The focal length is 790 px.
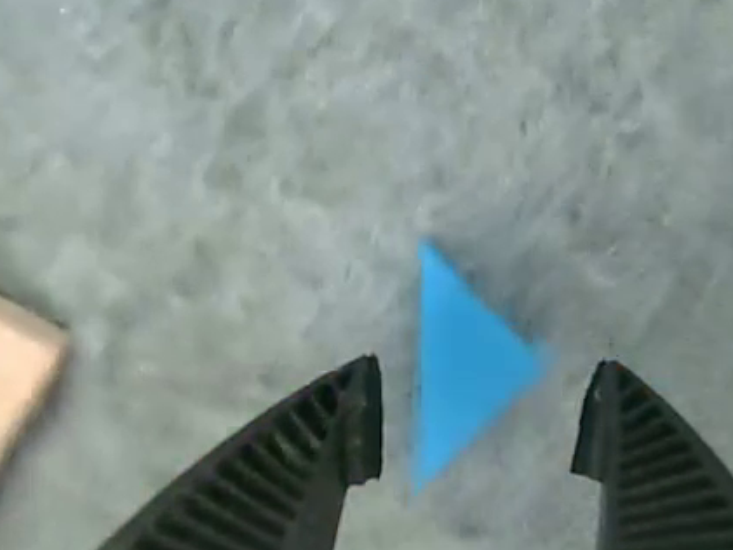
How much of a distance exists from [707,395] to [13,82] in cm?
15.2

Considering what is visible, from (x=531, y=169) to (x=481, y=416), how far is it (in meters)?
0.05

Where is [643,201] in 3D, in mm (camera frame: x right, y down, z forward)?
(57, -15, 158)

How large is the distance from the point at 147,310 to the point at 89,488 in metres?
0.04

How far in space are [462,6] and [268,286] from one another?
6.6cm

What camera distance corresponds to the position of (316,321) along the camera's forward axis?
159 millimetres

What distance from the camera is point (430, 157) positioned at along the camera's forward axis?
15.4 centimetres

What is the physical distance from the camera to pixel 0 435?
0.506 feet

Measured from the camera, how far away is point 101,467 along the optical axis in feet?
0.53

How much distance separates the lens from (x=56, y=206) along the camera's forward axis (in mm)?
151

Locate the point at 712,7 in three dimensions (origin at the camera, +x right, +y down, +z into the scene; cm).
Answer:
(6.8, -5.3, 15.1)

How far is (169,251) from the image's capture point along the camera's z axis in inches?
6.08

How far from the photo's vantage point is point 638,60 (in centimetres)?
15.2

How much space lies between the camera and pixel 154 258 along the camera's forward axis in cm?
15.5

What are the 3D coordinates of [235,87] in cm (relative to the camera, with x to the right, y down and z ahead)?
(-2.4, -3.5, 14.9)

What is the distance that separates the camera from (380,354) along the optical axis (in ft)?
0.53

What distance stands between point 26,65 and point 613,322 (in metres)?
0.12

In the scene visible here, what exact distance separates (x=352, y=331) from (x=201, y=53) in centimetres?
6.1
